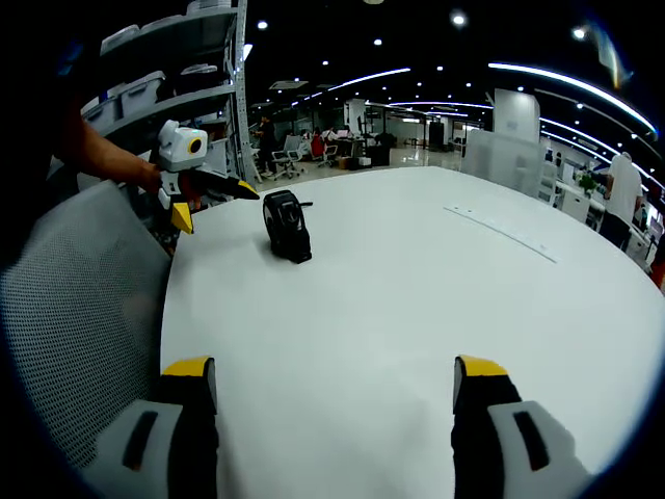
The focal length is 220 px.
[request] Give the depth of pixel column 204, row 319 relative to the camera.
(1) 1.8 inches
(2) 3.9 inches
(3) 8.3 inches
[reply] 3
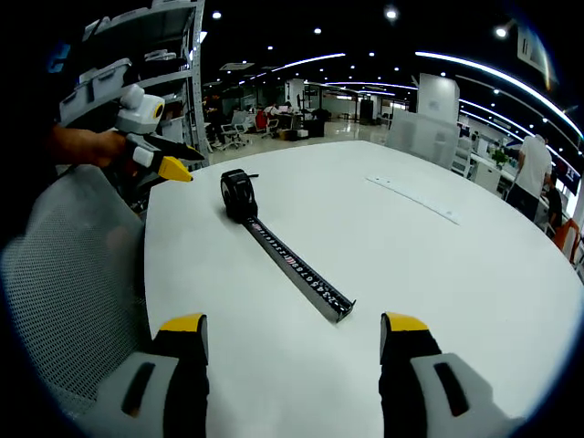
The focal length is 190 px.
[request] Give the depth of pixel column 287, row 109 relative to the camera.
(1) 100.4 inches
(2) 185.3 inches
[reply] 2
